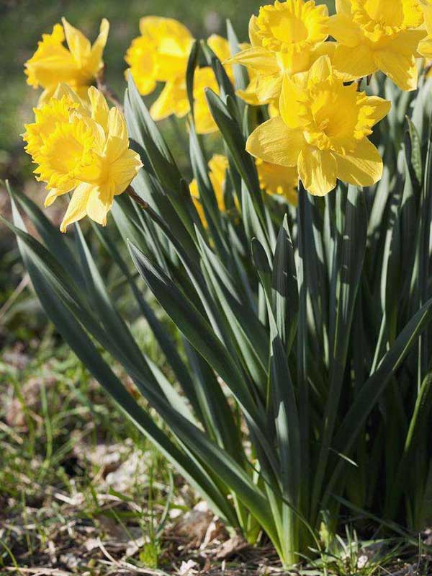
the flower petal at pixel column 276, row 143 distance from viewpoint (cm): 72.7
distance from camera to the point at column 352, row 474 (cm): 87.5
the green leaf at pixel column 284, row 287 camera range (cm): 76.1
